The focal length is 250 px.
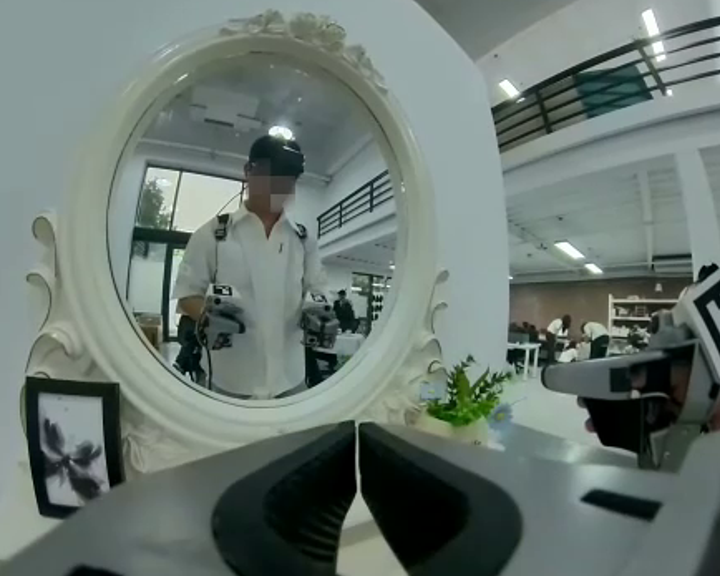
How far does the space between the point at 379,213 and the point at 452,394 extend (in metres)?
0.343

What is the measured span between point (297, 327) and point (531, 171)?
3.182m

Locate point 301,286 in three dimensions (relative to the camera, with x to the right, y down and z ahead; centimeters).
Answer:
(-9.2, -0.3, 38.3)

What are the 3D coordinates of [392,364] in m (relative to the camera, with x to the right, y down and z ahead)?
(0.057, 0.133, 0.424)

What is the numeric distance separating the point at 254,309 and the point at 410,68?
2.253 ft

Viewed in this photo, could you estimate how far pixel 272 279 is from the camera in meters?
0.361

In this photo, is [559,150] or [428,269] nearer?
[428,269]

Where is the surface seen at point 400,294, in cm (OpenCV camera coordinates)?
(7.5, 1.2, 45.6)

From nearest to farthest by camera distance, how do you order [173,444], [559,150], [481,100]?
[173,444]
[481,100]
[559,150]

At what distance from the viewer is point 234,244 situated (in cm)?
33.8

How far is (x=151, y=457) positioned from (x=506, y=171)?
3.581 m

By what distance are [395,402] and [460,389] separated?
0.369 feet

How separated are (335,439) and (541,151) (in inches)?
128.54

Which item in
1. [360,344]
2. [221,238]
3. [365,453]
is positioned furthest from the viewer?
[360,344]

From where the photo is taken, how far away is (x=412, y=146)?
18.96 inches

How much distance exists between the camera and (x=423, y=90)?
541 millimetres

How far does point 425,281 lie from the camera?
0.479m

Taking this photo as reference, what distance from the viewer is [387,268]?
17.79 inches

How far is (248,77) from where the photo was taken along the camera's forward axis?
1.116 ft

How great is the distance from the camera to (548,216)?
3.391 metres

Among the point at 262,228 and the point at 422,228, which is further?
the point at 422,228

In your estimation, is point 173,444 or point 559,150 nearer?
point 173,444

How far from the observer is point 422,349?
45.9 centimetres
